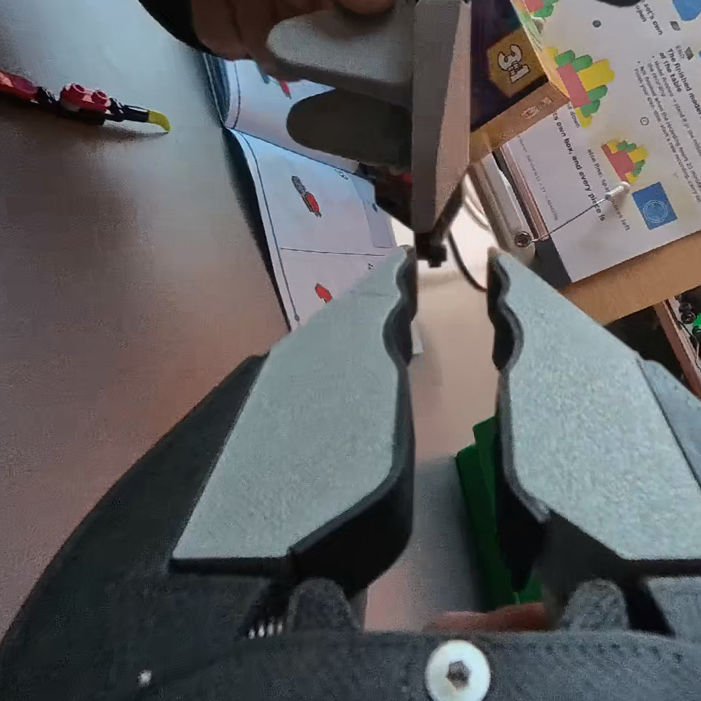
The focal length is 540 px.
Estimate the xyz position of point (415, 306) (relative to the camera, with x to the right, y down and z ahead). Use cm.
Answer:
(1.6, -1.1, 12.3)

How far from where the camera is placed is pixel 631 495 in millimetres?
67

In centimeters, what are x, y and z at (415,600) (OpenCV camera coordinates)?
(3.4, 11.3, 25.8)

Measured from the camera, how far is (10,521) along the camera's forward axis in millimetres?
164

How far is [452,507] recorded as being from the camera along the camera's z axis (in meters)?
0.303

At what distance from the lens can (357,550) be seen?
0.072 metres

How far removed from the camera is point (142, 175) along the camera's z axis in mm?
236

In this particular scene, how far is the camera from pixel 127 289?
0.695 feet

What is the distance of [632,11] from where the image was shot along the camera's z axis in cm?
36.4

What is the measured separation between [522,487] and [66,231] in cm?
18.7

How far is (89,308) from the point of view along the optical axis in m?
0.200

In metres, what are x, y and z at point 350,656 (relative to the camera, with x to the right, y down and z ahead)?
(0.001, 0.029, 0.055)

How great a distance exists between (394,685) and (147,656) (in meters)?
0.026

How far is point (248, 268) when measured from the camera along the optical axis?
260 mm
